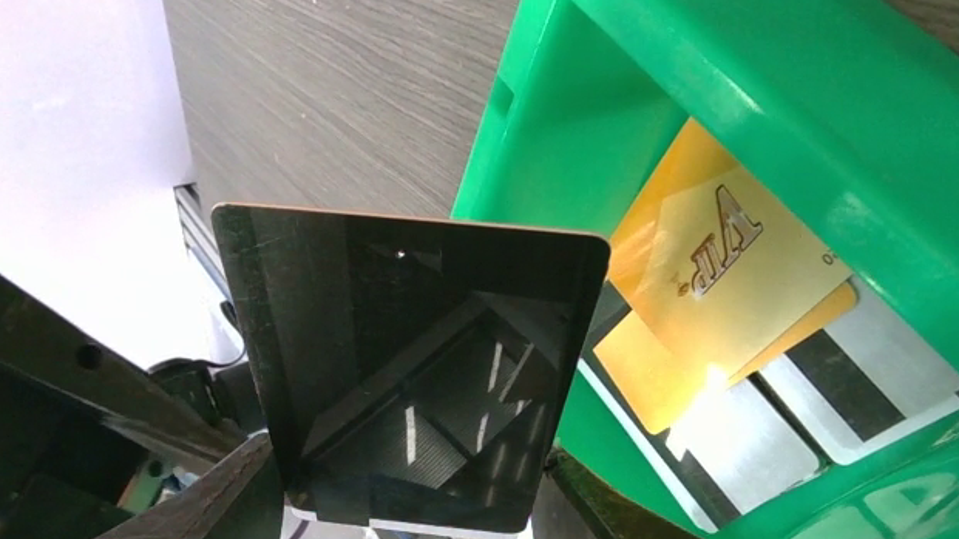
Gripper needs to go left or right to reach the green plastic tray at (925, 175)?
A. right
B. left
A
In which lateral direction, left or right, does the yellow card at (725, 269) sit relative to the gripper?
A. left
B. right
B
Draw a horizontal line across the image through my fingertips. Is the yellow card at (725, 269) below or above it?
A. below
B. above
B
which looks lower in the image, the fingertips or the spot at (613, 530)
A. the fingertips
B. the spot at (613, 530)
B
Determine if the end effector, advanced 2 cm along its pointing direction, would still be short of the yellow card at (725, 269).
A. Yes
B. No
A
